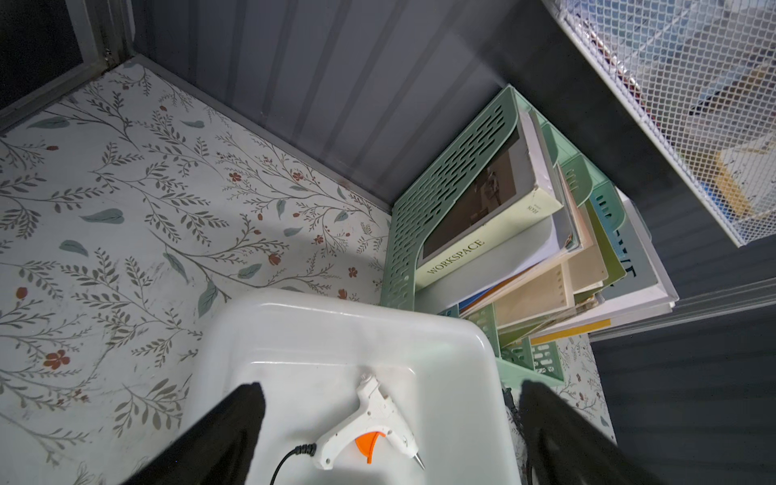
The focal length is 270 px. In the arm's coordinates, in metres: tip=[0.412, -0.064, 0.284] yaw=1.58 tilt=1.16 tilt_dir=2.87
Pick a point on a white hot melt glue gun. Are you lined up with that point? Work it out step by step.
White hot melt glue gun: at (378, 420)
Spot straight below the gripper: (250, 428)
Gap right in the picture ~ 0.138 m
Gap up in the picture ~ 0.010 m
Picture right, in the arm's axes = (cos(yaw), sin(yaw)) = (cos(1.58), sin(1.58)) = (-0.009, 1.000)
Picture up, in the arm's axes = (-sin(yaw), cos(yaw)) = (-1.000, -0.009)
Move = gap right * picture right + gap up * picture up = 0.138 * (-0.009, 1.000) + 0.010 * (-1.000, -0.009) = (-0.011, 0.138) m
Target = tip + move = (0.412, -0.064) + (-0.011, 0.138) = (0.401, 0.074) m
Distance to move = sqrt((-0.011)**2 + 0.138**2) = 0.138 m
Lined up (within 0.02 m)? 0.138 >= 0.02, so no
